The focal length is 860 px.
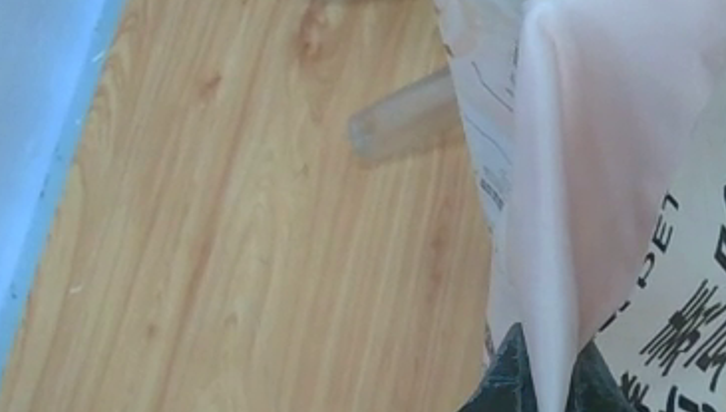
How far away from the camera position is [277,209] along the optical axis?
500mm

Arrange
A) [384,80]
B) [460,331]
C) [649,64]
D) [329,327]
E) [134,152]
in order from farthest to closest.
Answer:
[134,152] → [384,80] → [329,327] → [460,331] → [649,64]

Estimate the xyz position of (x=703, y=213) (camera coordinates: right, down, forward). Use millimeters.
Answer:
(74, 1, 179)

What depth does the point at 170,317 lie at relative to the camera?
0.512 metres

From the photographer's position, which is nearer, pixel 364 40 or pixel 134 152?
pixel 364 40

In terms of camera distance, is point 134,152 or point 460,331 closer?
point 460,331

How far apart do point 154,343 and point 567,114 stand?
1.397ft

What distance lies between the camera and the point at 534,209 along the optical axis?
0.117 m

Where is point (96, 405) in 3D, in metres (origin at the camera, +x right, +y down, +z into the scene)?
(-0.144, 0.111, 0.517)

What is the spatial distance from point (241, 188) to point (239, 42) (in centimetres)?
9.6

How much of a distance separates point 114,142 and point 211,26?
9.3 centimetres

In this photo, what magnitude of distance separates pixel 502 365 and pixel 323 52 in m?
0.417

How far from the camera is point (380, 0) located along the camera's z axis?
0.512 m

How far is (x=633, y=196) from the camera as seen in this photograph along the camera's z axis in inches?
4.96

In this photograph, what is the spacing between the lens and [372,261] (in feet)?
1.509

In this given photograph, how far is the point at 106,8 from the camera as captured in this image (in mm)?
619

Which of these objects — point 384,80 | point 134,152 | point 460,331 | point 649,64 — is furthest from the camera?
point 134,152

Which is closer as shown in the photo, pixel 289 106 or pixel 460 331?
pixel 460 331

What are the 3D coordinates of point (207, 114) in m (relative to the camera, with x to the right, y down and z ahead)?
(-0.088, -0.054, 0.547)

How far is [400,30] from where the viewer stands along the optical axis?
0.499 m

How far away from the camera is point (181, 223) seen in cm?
52.9

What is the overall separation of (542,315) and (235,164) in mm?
424

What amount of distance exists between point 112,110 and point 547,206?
50.3 centimetres
